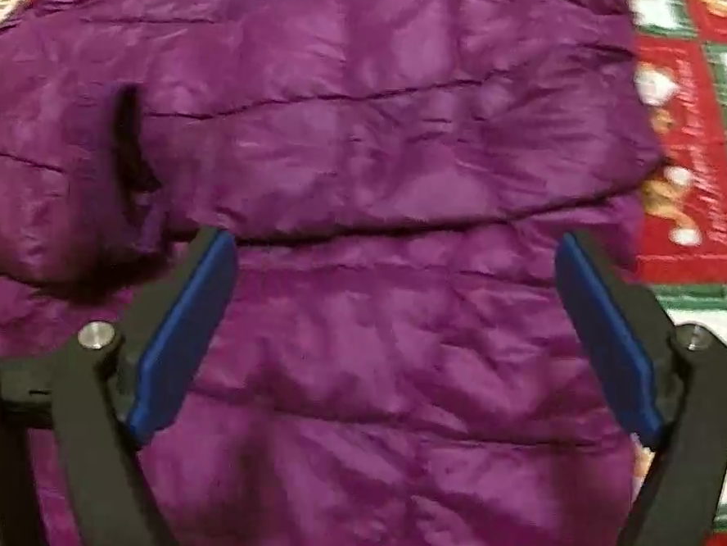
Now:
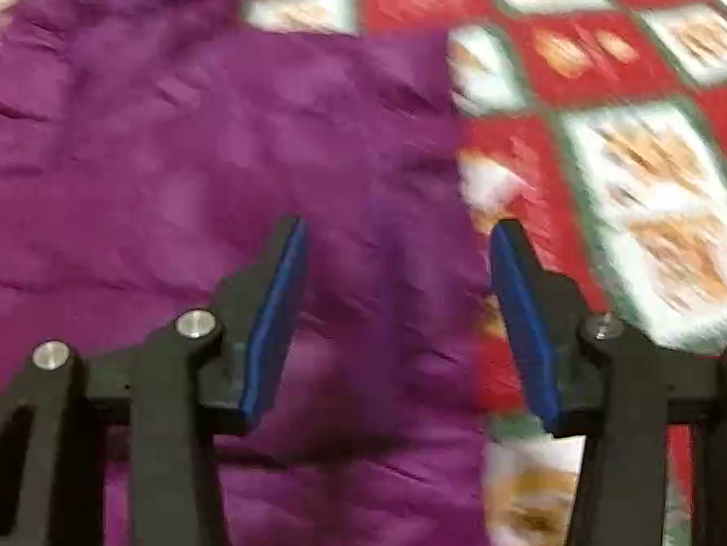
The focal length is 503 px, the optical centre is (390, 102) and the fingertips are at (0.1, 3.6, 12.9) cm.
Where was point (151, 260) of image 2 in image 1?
[329, 99]
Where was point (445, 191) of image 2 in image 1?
[622, 74]
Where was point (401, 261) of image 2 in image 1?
[577, 125]
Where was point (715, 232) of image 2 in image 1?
out of view
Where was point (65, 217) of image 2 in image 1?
[237, 57]
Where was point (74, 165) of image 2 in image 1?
[248, 17]
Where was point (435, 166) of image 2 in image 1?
[614, 53]
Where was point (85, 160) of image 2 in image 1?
[260, 14]
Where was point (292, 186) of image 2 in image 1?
[481, 52]
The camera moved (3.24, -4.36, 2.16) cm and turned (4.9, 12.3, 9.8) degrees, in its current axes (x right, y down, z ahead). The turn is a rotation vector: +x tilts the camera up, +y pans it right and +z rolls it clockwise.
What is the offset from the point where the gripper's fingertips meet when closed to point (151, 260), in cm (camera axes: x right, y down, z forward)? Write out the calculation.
Same point in image 1: (329, 99)
Lens distortion: too large to triangulate
Depth ≈ 20.1 cm
Right of the camera ≈ -10.8 cm
Down from the camera ≈ 7.1 cm
From the fingertips = (right, down, depth) − fingertips = (-10.8, 7.1, 20.1) − (0.1, 3.6, 12.9) = (-10.9, 3.5, 7.2) cm
Between the fingers? no
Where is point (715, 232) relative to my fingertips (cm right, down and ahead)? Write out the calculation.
Same point in image 1: out of view, so can't triangulate
Depth ≈ 19.1 cm
Right of the camera ≈ 15.0 cm
Down from the camera ≈ 6.0 cm
From the fingertips = (right, down, depth) − fingertips = (15.0, 6.0, 19.1) − (0.1, 3.6, 12.9) = (14.9, 2.4, 6.2) cm
Between the fingers? no
